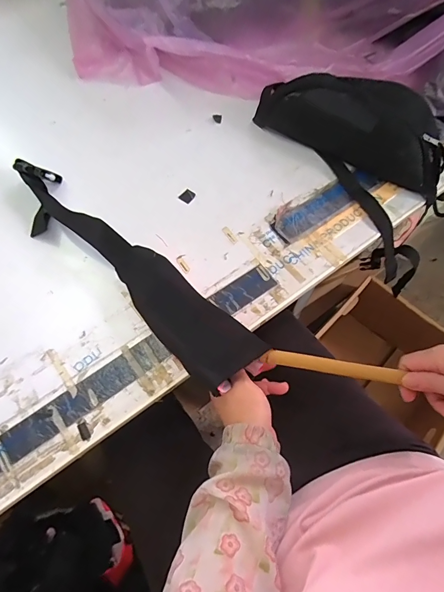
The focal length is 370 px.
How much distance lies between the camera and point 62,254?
0.530 m

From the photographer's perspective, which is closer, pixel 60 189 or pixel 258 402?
pixel 258 402

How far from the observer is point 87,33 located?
66.3 centimetres

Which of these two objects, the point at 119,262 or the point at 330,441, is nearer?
the point at 330,441

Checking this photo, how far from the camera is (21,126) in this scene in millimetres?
635

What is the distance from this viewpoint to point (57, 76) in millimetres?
668

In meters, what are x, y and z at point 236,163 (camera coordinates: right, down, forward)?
(0.023, -0.212, 0.588)

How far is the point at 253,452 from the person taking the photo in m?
0.355

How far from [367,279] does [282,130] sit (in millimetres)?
568

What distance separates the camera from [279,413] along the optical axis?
1.447 feet

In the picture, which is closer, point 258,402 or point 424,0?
point 258,402

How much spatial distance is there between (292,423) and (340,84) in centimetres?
47.0

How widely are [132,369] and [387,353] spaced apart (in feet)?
3.208

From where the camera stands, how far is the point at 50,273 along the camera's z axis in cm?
51.8

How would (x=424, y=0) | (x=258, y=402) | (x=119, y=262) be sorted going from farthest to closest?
(x=424, y=0) → (x=119, y=262) → (x=258, y=402)

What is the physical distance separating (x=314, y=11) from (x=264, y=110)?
189 millimetres

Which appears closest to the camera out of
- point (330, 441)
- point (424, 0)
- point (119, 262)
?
point (330, 441)

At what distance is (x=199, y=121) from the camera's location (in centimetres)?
61.9

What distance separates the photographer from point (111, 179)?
0.580 m

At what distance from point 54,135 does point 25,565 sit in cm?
66.0

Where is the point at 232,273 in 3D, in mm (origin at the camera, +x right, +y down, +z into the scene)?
(15, -31, 515)

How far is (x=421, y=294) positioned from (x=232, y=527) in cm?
120.7

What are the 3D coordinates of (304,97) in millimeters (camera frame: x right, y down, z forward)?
(122, -293, 541)
